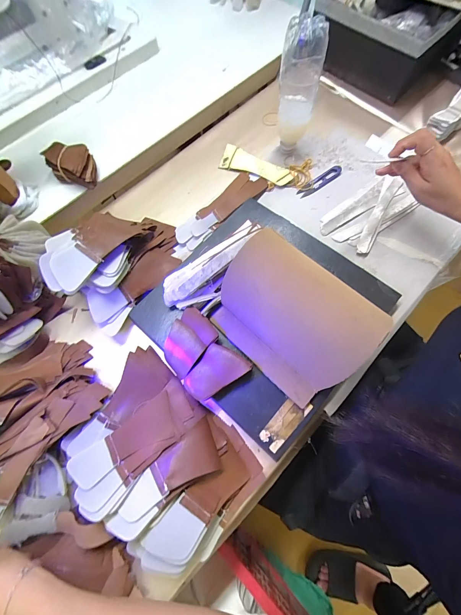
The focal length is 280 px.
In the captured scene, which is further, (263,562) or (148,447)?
(263,562)

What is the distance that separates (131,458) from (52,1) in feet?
2.728

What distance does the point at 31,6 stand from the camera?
54.8 cm

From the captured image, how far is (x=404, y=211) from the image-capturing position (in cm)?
50.0

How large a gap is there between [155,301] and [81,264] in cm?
11.7

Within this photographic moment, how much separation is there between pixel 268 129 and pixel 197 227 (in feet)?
0.975

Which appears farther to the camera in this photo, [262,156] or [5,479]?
[262,156]

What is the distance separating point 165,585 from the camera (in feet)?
1.111

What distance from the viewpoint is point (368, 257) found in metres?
0.478

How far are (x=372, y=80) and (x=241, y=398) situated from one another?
69.6 cm

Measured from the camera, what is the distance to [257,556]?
2.067 ft

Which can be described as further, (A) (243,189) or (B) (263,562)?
(B) (263,562)

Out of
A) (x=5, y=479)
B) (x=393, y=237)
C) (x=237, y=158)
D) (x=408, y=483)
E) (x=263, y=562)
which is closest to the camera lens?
(x=408, y=483)

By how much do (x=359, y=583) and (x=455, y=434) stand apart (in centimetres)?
101.0

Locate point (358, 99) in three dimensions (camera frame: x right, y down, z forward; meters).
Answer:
(0.282, -0.457, 0.611)

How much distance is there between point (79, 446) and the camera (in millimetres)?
368

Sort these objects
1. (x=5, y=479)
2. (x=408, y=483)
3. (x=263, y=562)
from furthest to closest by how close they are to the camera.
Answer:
1. (x=263, y=562)
2. (x=5, y=479)
3. (x=408, y=483)

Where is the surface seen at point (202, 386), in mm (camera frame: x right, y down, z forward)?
(-39, 107, 376)

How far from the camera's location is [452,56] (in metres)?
0.613

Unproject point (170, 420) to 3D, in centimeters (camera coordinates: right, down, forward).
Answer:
(-8.1, 15.4, 37.7)

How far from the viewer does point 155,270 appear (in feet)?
1.562

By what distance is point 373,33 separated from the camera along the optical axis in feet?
1.753

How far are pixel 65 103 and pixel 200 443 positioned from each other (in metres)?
0.681
